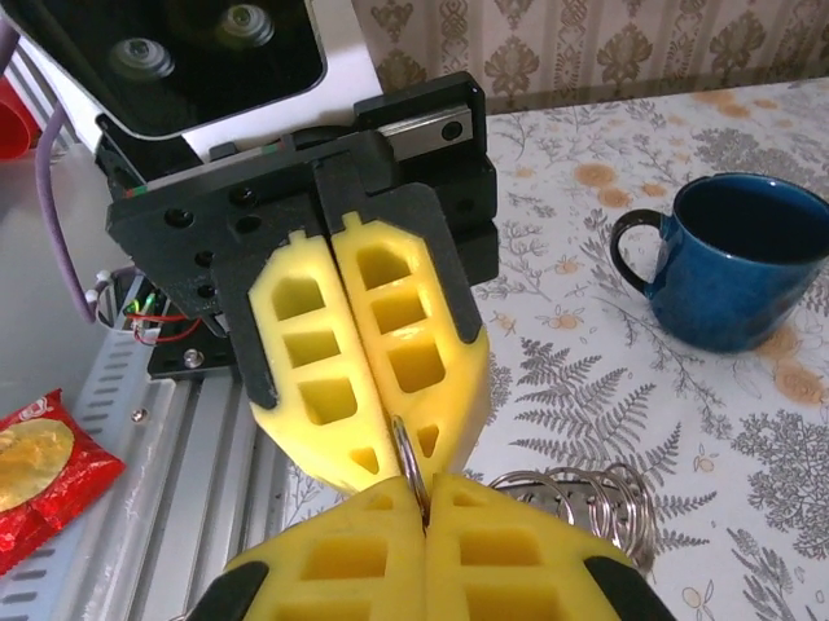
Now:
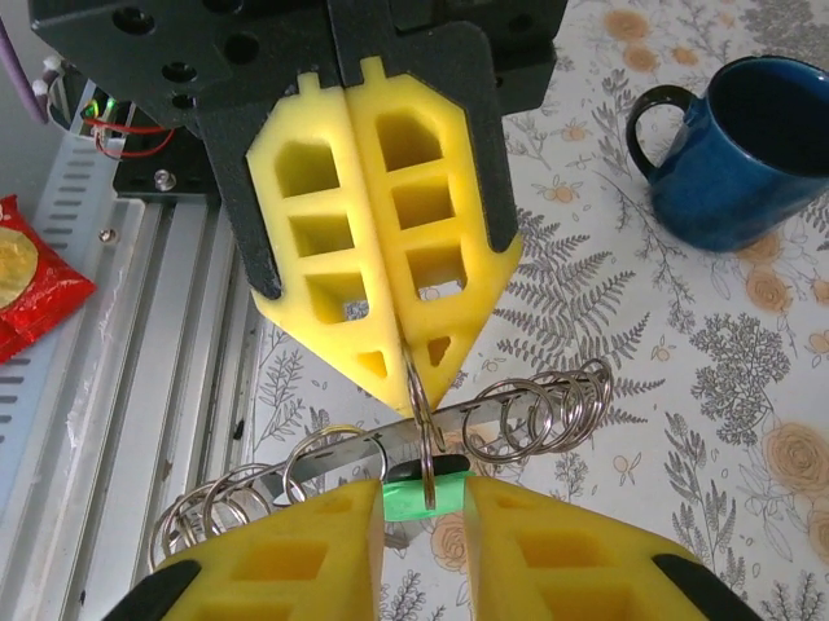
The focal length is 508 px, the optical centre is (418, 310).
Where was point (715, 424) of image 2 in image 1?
[789, 537]
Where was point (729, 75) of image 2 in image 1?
[689, 193]
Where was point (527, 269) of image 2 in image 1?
[545, 396]
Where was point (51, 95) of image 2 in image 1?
[100, 300]
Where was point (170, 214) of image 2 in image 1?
[198, 389]
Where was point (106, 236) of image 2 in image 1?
[138, 416]
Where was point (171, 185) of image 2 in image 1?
[199, 362]
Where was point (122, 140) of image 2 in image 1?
[157, 329]
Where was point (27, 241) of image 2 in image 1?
[66, 428]
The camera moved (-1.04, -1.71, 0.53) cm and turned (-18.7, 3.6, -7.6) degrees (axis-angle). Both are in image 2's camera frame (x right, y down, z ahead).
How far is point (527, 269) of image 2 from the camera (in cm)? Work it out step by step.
Same point in image 1: (545, 396)
Lens distortion: small
Corrected for the turn = (545, 396) rotated by (18.7, -3.6, 7.6) degrees = (509, 243)
Parallax in y = 243 − 269 = -26 px
Pixels from centre = 243 − 310 = -67 px
Depth = (focal length × move down − pixels from centre × move ahead) ÷ parallax = (508 × (-1.71) − (-67) × 0.53) ÷ (-26) = (-868.68 − (-35.51)) ÷ (-26) = -833.17 ÷ (-26) = 32.0 cm
